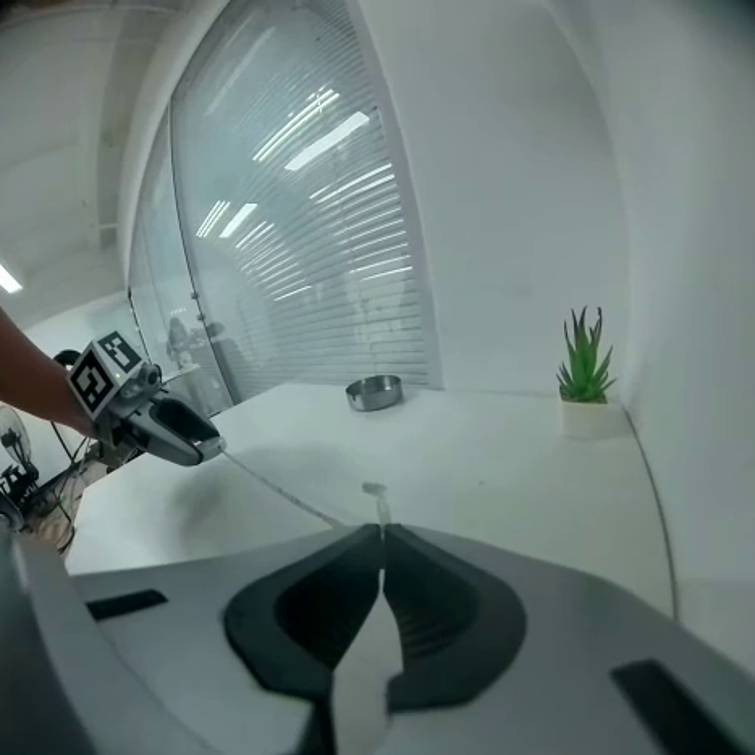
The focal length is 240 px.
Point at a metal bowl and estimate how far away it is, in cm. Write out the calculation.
Position in the image: (387, 395)
Edges: (348, 400), (401, 386)
Size in pixels = sqrt((401 - 348)^2 + (400 - 386)^2) = 55 px
Physical size: about 9.8 cm
Distance = focal length * physical size / size in pixels = 240 * 9.8 / 55 = 42.8 cm
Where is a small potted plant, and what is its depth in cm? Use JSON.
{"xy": [586, 417], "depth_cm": 21.6}
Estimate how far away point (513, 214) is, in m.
0.25
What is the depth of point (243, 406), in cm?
64.8
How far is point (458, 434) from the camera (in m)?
0.30
